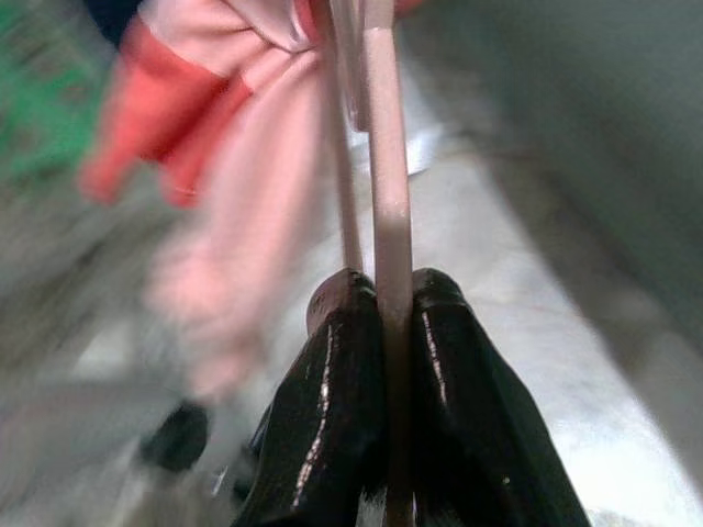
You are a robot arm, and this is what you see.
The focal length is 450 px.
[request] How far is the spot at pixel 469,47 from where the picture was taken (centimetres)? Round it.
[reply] approximately 75 centimetres
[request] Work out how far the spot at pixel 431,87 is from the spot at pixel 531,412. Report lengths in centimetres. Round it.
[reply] approximately 105 centimetres
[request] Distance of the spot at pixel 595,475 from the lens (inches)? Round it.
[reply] approximately 24 inches
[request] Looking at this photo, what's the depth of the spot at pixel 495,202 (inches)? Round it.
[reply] approximately 34 inches
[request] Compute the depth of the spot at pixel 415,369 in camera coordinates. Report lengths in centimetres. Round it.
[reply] approximately 7 centimetres
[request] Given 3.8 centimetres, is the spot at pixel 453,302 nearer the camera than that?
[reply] no
